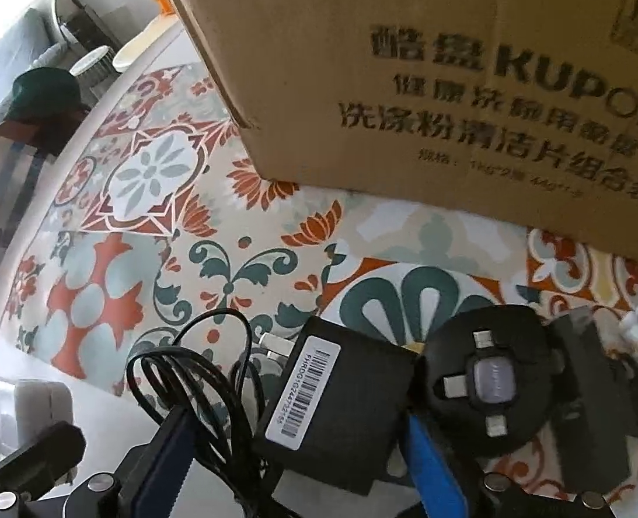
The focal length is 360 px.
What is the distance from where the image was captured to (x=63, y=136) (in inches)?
12.79

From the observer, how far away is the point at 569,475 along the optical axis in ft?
0.315

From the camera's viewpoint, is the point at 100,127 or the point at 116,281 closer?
the point at 116,281

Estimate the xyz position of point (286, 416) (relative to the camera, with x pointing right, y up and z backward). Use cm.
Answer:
(-1.0, -4.9, -10.5)

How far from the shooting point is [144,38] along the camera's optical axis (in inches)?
40.88

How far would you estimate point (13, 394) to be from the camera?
9.0 centimetres

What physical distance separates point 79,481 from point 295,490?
0.396ft

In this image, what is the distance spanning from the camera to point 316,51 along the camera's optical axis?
10.7 centimetres

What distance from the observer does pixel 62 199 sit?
0.239 meters

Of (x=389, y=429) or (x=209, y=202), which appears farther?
(x=209, y=202)

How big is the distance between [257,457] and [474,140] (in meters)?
0.138

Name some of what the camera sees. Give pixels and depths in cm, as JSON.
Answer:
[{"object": "round black plug adapter", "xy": [488, 377], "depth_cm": 10.5}, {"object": "patterned mat", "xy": [153, 190], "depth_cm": 21.5}, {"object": "black power adapter", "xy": [340, 413], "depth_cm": 10.4}, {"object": "cardboard box", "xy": [467, 69], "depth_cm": 9.5}]

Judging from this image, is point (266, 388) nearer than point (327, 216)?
Yes

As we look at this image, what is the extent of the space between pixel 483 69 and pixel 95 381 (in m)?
0.219

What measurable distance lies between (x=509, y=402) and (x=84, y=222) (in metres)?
0.268

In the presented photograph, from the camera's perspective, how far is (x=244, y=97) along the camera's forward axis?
0.135m

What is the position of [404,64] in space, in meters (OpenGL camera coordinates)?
(0.028, 0.064, -0.103)

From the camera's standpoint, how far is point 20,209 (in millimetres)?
299
